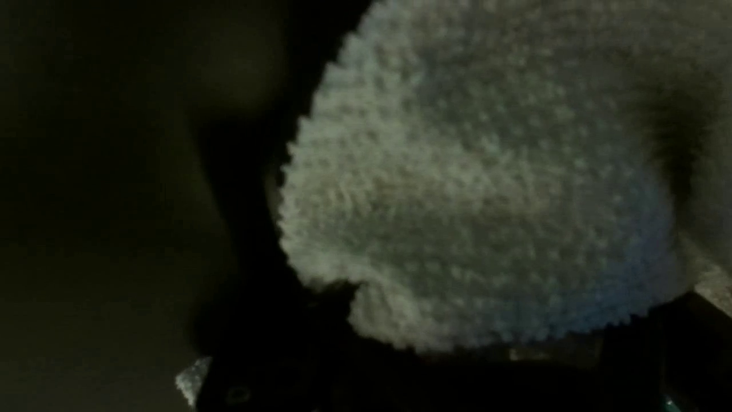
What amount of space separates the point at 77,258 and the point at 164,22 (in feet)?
0.17

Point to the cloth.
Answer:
(469, 199)

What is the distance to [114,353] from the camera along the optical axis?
106mm

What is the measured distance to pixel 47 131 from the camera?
0.234 feet

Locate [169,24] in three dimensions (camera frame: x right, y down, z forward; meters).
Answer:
(-0.031, -0.029, 0.066)

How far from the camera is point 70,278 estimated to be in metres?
0.09

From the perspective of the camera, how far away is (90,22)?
0.06 m

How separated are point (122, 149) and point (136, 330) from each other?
50 millimetres

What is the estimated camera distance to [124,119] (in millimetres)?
73

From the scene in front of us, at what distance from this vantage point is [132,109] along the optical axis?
0.237 feet

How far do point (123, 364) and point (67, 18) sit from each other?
0.09 metres

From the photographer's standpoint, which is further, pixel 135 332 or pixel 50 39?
pixel 135 332

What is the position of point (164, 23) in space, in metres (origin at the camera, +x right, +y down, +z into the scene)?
(-0.032, -0.029, 0.066)

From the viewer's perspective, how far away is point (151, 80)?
0.230ft

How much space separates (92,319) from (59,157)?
1.68 inches

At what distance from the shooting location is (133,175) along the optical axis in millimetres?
79

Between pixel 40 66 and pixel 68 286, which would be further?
pixel 68 286
